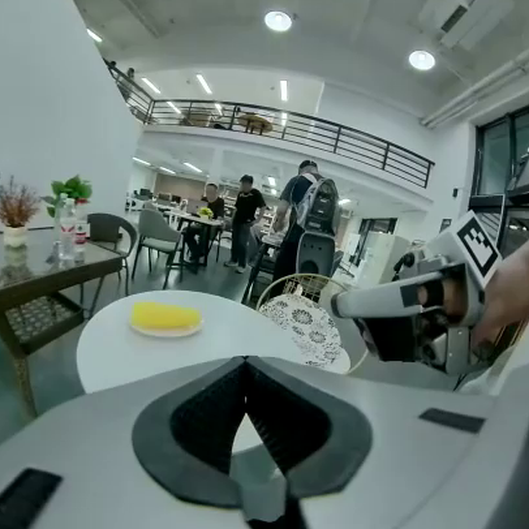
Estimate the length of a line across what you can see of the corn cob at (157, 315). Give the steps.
Actual span ≈ 15.8 cm
Endpoints: (130, 315), (200, 315)
Span in the image = 200 - 130 = 70 px
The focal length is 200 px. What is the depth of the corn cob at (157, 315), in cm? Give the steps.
Distance = focal length · actual span / span in the image = 200 · 15.8 / 70 = 45.1 cm
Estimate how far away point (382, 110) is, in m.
3.51
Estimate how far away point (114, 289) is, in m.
1.69
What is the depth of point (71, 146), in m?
1.79
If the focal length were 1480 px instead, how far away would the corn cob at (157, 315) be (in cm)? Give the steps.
Distance = focal length · actual span / span in the image = 1480 · 15.8 / 70 = 334.1 cm
